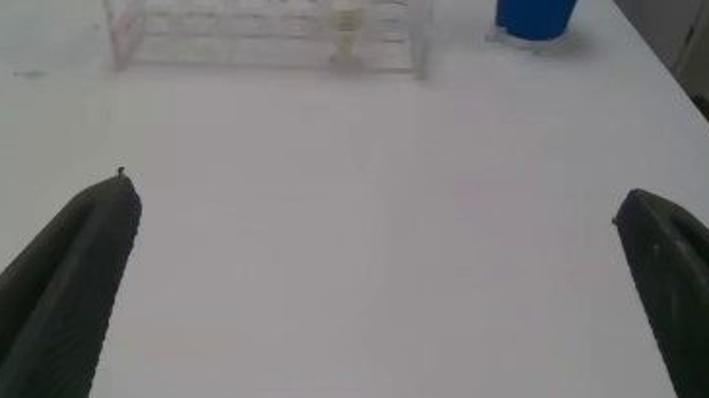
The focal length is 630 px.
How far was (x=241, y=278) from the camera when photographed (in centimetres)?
32.0

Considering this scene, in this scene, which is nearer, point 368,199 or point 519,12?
point 368,199

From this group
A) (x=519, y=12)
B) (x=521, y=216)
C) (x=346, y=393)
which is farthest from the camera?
(x=519, y=12)

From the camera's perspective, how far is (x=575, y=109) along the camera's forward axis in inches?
18.19

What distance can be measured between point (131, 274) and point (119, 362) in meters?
0.054

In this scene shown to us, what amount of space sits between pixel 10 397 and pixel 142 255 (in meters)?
0.269

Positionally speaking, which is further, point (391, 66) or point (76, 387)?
point (391, 66)

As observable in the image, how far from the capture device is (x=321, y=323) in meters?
0.301

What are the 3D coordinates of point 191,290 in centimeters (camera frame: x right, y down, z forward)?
(-8.2, 4.6, 31.1)

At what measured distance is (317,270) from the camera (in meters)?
0.327

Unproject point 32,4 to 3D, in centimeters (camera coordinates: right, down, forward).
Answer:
(-29.0, -17.5, 56.1)

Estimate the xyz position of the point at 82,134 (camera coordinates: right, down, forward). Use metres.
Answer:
(-0.179, -0.042, 0.409)

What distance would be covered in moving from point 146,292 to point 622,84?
382 millimetres

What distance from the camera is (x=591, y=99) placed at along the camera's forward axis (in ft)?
1.552

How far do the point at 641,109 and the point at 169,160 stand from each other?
33.3 cm

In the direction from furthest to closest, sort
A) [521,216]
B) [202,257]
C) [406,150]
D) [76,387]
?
[406,150] → [521,216] → [202,257] → [76,387]

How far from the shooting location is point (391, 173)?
1.289 feet

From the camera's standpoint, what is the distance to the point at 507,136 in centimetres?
42.9

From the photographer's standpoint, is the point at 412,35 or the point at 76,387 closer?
the point at 76,387

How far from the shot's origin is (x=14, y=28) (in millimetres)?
523

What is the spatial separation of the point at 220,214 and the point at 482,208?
0.497 feet

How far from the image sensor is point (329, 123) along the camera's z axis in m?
0.432

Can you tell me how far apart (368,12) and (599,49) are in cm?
20.6
